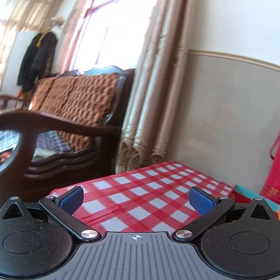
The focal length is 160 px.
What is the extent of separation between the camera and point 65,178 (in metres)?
0.624

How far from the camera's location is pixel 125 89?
2.570ft

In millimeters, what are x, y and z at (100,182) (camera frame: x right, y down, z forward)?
(-91, 97, 352)

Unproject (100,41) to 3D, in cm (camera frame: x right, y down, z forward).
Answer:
(-36.5, -94.1, 129.0)

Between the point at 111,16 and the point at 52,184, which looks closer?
the point at 52,184

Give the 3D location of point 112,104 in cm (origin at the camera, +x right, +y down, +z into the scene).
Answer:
(-13.9, -18.3, 80.2)

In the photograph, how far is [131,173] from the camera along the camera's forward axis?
45.4 centimetres

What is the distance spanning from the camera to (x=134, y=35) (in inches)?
40.73

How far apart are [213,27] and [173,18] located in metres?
0.222

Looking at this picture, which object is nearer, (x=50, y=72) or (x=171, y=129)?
(x=171, y=129)

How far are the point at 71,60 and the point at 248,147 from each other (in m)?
1.843

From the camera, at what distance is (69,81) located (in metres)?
1.143

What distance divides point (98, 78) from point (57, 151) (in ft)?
1.611

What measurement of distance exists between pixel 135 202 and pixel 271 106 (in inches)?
25.23

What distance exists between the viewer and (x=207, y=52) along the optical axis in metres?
0.654

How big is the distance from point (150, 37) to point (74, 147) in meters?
0.707

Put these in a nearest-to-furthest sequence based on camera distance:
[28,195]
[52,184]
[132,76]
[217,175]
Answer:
[28,195] → [52,184] → [217,175] → [132,76]

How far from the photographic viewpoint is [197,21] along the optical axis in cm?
66.8

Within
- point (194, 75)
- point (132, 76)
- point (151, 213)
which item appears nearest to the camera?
point (151, 213)

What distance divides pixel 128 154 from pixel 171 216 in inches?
17.50

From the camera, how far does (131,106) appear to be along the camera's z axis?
72.7 cm

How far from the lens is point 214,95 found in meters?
0.642
